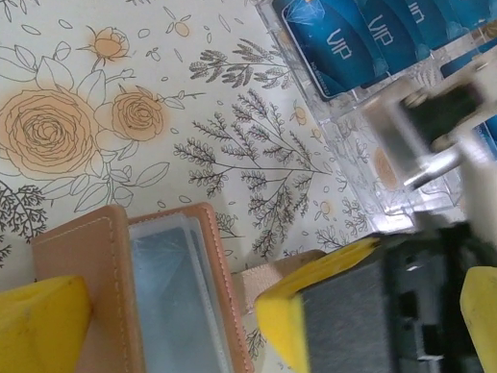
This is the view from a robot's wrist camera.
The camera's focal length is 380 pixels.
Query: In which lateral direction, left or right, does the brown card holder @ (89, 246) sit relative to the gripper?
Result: left
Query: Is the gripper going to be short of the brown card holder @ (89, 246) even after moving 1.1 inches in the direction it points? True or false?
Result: false
